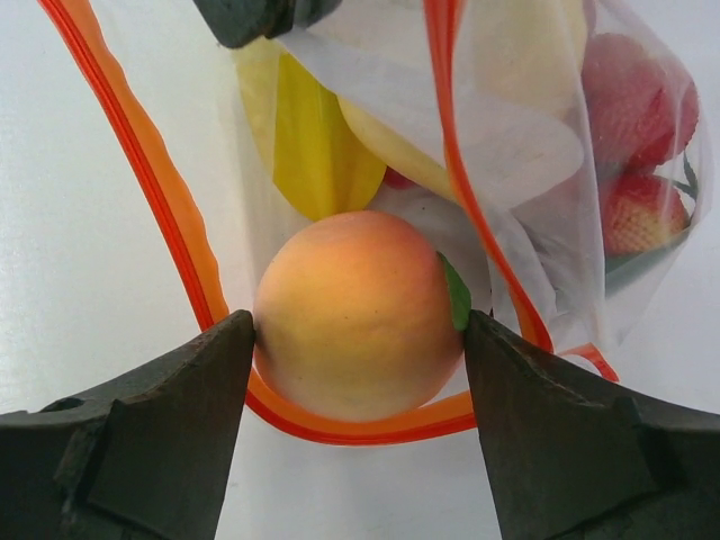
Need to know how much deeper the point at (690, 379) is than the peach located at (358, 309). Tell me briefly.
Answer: Just about 0.149 meters.
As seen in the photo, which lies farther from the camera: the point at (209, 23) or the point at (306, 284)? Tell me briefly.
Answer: Probably the point at (306, 284).
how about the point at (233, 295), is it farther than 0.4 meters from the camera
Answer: No.
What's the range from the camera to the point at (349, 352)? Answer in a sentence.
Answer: It's about 0.126 meters away.
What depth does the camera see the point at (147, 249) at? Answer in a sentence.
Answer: It's roughly 0.173 meters from the lens.
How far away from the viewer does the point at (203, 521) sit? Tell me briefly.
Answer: Looks like 0.098 meters.
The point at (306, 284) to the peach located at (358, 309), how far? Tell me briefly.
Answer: Approximately 0.018 meters.
